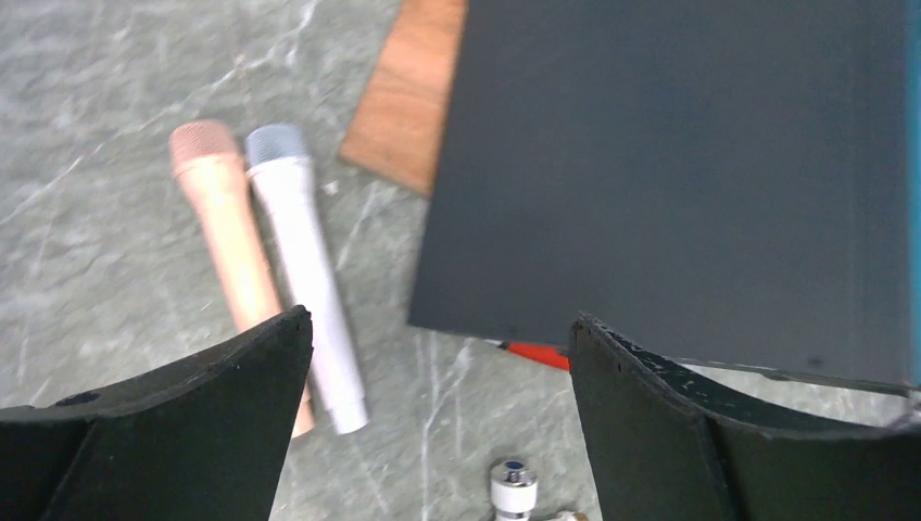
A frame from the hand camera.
If the camera rolled a full turn around its lens axis, which side of the image would the tan microphone @ (209, 173) be on, left or right?
left
Would packing the white microphone @ (276, 152) away shrink the tally of items left of the gripper in the camera's view?
yes
To blur out the white microphone @ (276, 152) for privacy, which half of the image can stay sharp, left or right?
right
